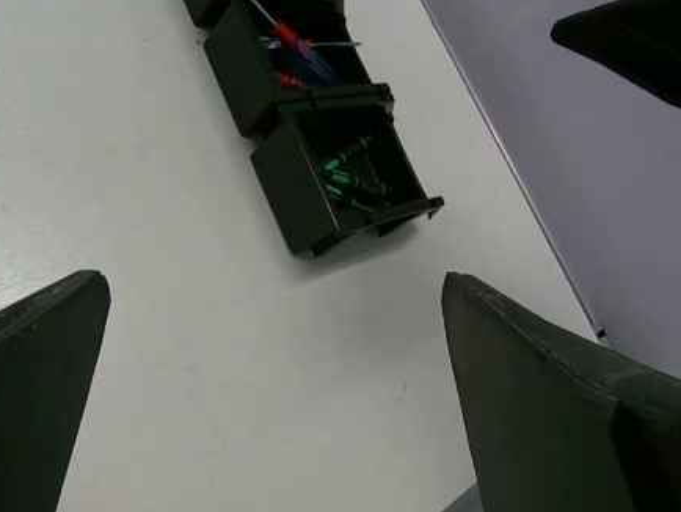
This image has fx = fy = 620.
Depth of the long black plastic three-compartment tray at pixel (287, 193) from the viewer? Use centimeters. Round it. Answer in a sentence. The z-distance from the camera to the long black plastic three-compartment tray at pixel (287, 193) is 53 centimeters.
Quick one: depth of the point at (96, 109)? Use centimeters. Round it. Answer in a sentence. In camera coordinates, the point at (96, 109) has a depth of 48 centimeters.
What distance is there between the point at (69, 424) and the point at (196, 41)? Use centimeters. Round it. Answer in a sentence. Measured in 3D, the distance from the point at (69, 424) to the point at (196, 41) is 51 centimeters.
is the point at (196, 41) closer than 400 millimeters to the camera no
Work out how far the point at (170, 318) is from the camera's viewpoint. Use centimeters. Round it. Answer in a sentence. The distance between the lens and the point at (170, 318) is 46 centimeters.
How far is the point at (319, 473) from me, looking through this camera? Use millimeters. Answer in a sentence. The estimated depth of the point at (319, 473) from the camera is 495 millimeters.
